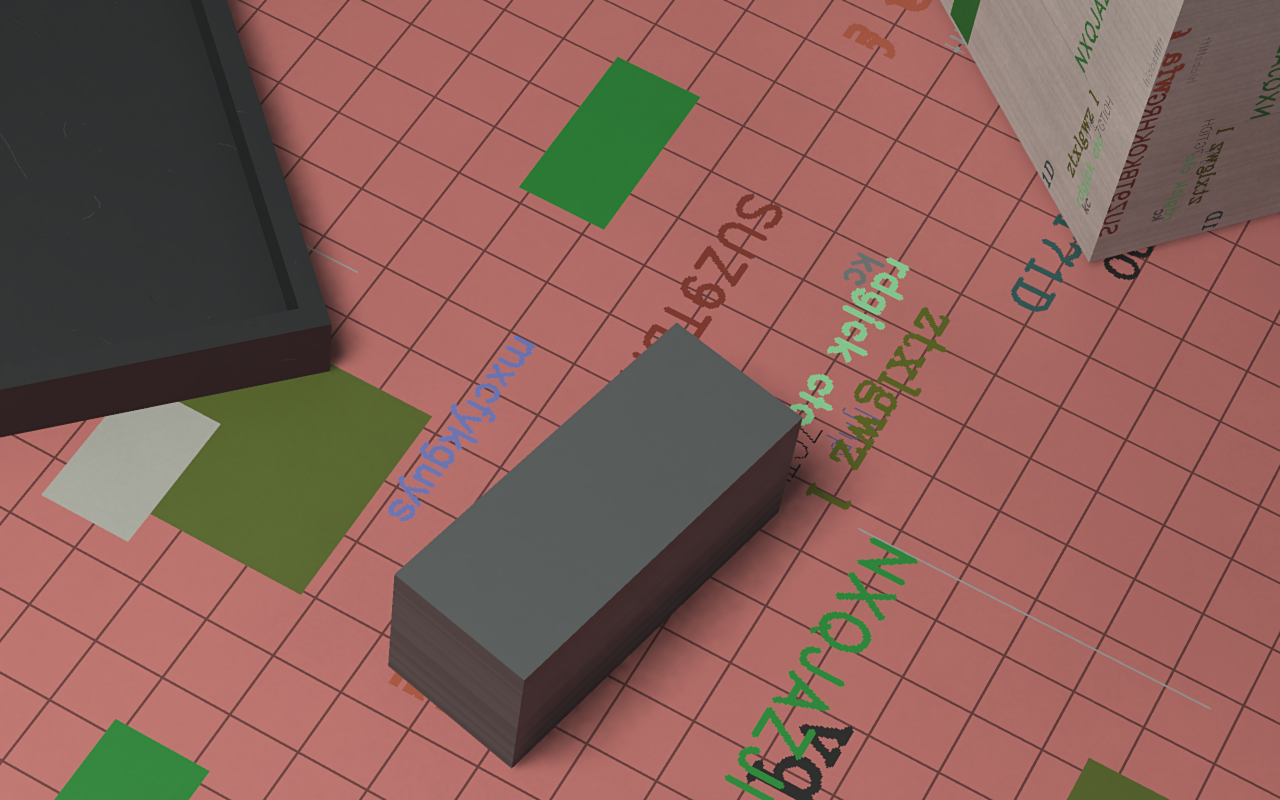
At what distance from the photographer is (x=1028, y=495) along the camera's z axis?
1.631 ft

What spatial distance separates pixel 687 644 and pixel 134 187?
12.0 centimetres

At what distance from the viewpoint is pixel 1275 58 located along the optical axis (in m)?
0.49

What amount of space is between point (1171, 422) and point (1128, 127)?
0.05 m

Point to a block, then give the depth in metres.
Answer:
[590, 543], 0.453 metres

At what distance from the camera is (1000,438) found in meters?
0.50

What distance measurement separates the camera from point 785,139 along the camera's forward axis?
1.751 feet

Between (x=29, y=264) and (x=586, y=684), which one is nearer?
(x=586, y=684)

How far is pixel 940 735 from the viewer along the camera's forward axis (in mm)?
471

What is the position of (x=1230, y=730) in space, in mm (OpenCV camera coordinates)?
(90, 50, 476)

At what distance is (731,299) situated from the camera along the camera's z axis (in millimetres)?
513

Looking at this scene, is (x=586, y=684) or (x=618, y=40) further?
(x=618, y=40)

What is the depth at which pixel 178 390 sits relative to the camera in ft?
1.60

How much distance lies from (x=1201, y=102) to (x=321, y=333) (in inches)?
5.65

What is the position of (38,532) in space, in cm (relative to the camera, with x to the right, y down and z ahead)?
(-9.1, 2.0, 47.5)

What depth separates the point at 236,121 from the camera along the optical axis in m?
0.51

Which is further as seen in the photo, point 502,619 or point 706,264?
point 706,264

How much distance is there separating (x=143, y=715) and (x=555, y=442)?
72 millimetres
